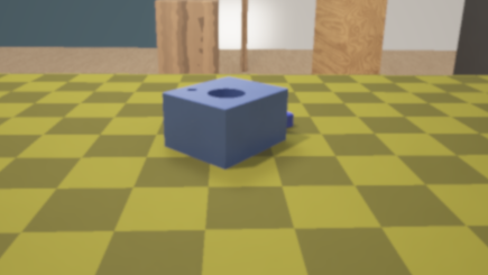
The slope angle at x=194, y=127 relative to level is 90 degrees.
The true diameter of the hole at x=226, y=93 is 34 millimetres.
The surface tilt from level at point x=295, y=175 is 0 degrees.
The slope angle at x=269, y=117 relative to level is 90 degrees.
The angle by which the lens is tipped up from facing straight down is 69 degrees.
